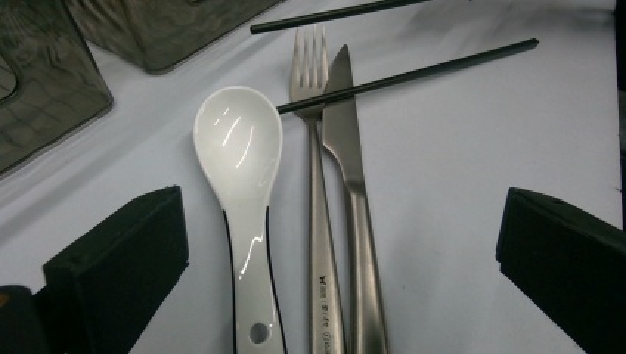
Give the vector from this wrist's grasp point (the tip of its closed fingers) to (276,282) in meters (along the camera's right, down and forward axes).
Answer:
(-0.024, 0.034, 0.013)

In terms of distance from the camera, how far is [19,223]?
5.27 inches

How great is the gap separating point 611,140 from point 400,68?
138 millimetres

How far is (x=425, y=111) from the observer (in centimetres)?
20.0

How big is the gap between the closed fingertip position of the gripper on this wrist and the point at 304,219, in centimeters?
3.6

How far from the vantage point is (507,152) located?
18.3 cm

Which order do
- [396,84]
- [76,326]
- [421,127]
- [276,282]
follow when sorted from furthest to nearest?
1. [396,84]
2. [421,127]
3. [276,282]
4. [76,326]

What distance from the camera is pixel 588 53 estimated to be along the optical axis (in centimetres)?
26.1

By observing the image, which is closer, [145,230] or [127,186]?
[145,230]

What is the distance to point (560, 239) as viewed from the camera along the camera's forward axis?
66 millimetres

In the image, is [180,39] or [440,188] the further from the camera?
[180,39]

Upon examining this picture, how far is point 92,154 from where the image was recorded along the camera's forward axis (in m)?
0.159

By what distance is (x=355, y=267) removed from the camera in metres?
0.130

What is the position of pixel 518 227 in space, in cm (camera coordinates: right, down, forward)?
(4.9, 1.2, 7.6)

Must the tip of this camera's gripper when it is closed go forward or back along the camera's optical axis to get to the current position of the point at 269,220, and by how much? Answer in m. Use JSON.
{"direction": "forward", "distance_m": 0.030}

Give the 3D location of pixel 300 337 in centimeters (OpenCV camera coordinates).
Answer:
(-0.5, 5.8, 11.5)

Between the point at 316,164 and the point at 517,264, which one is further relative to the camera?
the point at 316,164

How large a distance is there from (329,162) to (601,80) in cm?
22.9

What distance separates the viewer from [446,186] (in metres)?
0.164

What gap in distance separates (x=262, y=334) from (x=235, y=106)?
10.4cm

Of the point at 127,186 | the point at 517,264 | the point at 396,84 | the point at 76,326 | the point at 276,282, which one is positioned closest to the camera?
the point at 76,326

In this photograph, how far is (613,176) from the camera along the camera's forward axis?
17.9cm

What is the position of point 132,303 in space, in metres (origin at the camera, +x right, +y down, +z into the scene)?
(-0.036, 0.025, 0.064)

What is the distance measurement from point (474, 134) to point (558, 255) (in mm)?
138

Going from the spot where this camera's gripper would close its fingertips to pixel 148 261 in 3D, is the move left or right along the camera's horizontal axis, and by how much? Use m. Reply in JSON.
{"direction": "left", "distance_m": 0.045}

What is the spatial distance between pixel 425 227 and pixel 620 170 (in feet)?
0.431

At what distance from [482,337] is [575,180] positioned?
11.3 cm
